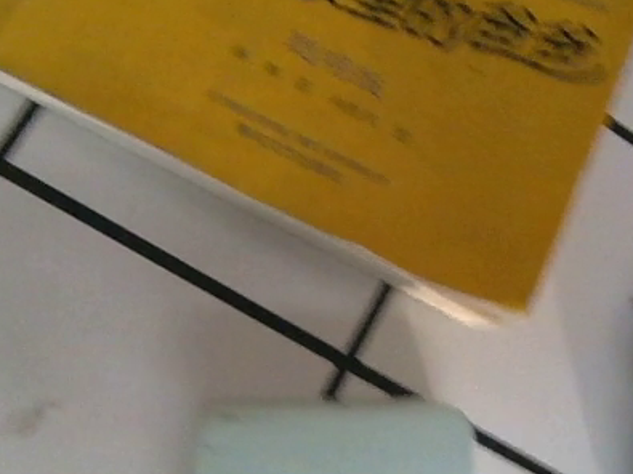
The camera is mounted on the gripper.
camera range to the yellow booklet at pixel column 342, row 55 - 15.8 cm
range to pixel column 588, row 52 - 16.2 cm
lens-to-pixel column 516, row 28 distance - 16.4 cm
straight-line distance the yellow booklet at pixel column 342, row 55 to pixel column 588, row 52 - 6.4 cm
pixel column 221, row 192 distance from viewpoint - 15.3 cm
